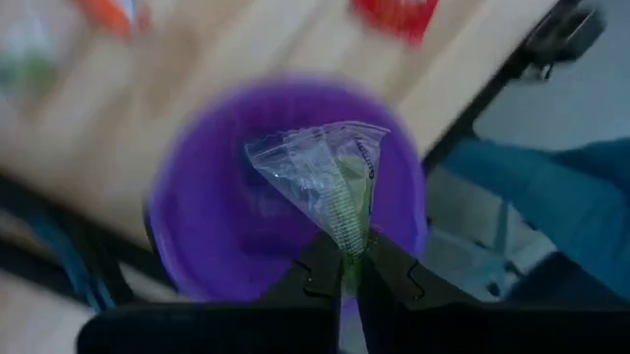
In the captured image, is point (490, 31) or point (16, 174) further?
point (490, 31)

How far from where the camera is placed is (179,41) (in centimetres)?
26.7

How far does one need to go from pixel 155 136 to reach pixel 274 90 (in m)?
0.164

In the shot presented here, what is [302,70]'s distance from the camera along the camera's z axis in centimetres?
29.7

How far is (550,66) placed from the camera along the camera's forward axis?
0.313 metres

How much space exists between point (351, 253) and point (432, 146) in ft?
0.965

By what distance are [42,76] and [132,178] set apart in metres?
0.103

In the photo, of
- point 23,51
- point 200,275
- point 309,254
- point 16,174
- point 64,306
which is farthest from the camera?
point 64,306

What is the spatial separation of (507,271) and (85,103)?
171.3 centimetres

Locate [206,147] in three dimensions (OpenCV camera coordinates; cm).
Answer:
(-6.6, -2.0, 18.8)

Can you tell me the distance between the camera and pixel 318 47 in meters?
0.294

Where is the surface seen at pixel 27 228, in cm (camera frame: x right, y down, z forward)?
(-25.3, 4.2, 27.4)

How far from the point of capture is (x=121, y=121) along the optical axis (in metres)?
0.275

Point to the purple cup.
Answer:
[226, 236]

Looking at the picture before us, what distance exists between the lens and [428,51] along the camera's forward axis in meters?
0.319

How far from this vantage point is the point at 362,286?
0.281 feet

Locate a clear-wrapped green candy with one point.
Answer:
[330, 177]

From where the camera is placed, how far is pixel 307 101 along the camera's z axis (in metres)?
0.192

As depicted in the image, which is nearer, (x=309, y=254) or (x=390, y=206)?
(x=309, y=254)
